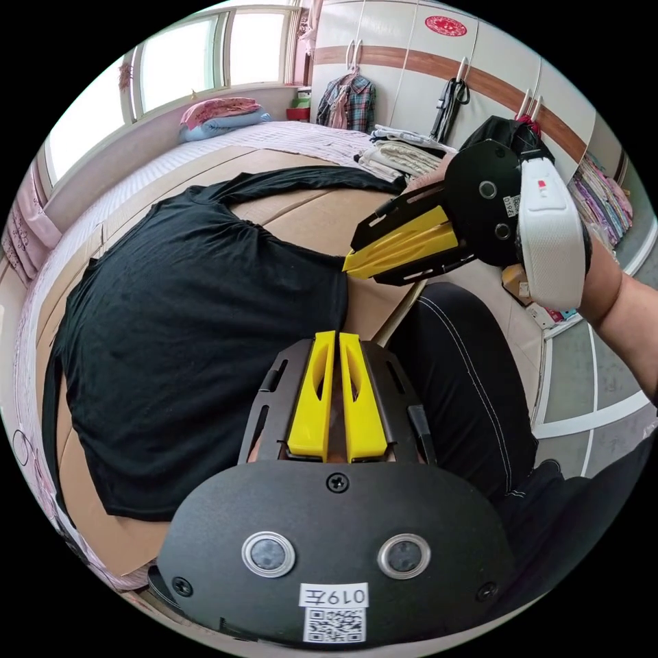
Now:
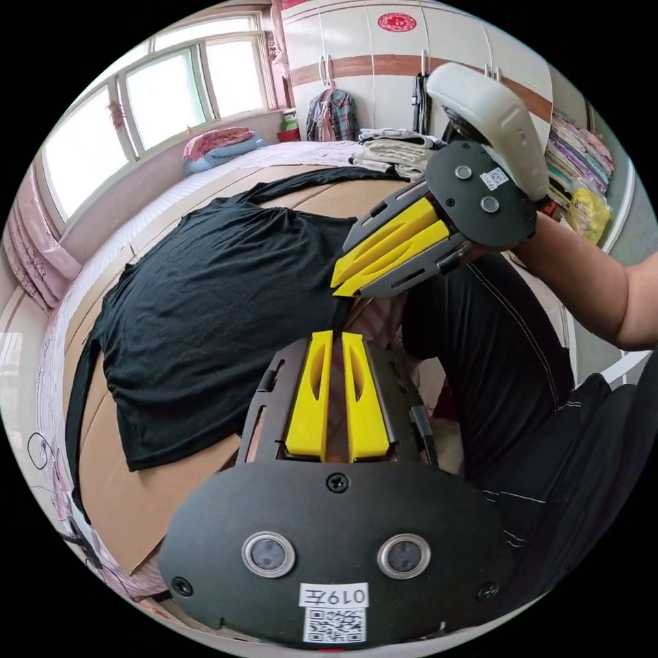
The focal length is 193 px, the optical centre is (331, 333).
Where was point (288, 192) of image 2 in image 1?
[270, 194]
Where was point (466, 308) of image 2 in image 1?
[444, 399]
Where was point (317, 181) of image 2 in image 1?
[308, 183]
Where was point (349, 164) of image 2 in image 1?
[354, 163]
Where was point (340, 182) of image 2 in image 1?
[336, 190]
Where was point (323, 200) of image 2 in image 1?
[307, 215]
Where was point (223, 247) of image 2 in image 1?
[178, 272]
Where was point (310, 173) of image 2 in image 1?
[304, 169]
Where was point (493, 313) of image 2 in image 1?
[470, 414]
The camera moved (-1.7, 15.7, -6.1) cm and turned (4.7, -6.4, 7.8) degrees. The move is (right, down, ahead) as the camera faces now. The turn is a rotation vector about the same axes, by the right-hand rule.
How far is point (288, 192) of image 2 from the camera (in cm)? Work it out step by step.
In image 1: (270, 194)
Lens distortion: too large to triangulate
Depth ≈ 55.3 cm
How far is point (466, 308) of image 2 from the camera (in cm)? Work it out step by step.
In image 1: (444, 399)
Lens distortion: too large to triangulate
Depth ≈ 32.0 cm
